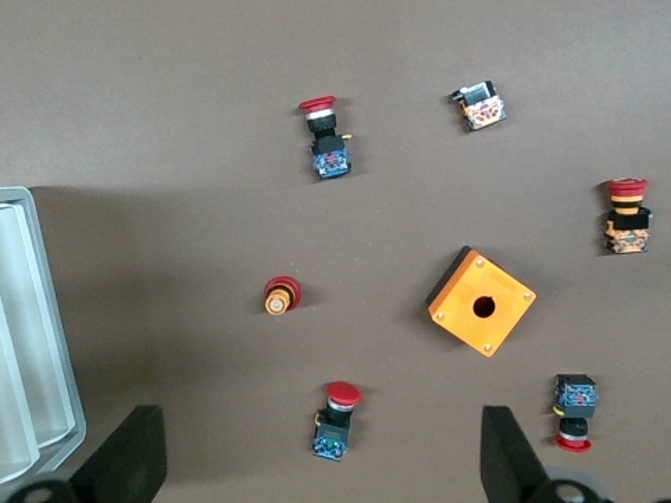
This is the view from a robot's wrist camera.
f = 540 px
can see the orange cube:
Yes
